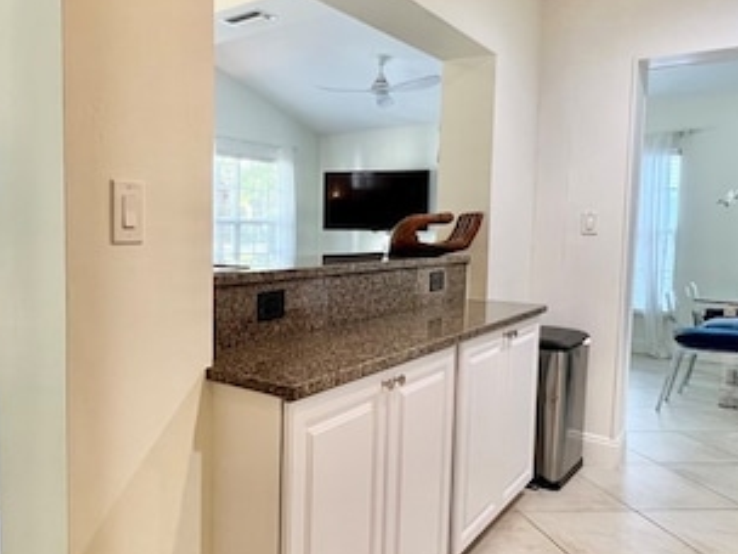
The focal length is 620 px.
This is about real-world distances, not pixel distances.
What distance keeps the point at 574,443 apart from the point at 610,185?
1286mm

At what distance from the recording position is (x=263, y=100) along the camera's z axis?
711cm

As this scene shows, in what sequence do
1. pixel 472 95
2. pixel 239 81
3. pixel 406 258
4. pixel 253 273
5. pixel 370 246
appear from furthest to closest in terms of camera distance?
pixel 370 246 → pixel 239 81 → pixel 472 95 → pixel 406 258 → pixel 253 273

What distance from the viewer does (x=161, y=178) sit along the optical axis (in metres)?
1.22

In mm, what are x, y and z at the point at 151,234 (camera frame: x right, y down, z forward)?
(-451, -87, 1203)

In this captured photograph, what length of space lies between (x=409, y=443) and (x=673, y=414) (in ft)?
11.1

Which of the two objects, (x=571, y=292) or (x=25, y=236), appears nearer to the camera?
(x=25, y=236)

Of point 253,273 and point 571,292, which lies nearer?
point 253,273

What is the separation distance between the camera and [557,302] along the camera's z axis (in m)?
3.68

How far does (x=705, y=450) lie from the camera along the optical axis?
394cm

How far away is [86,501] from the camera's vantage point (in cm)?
110

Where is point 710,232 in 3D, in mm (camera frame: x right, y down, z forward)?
(2865, -419, 6522)

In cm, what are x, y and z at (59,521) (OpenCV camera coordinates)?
(-59, 46, 108)

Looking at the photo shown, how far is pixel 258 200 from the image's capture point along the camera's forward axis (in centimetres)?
739

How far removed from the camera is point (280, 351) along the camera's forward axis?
1.61 metres

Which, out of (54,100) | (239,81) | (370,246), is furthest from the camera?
(370,246)

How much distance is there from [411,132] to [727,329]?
12.6 ft

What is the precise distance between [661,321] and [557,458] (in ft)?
13.1

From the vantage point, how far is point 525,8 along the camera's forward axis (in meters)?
3.42

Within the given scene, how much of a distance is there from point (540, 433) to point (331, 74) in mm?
4265

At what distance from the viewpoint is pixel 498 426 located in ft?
8.09

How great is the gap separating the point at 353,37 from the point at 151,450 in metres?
4.76

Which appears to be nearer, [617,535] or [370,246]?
[617,535]
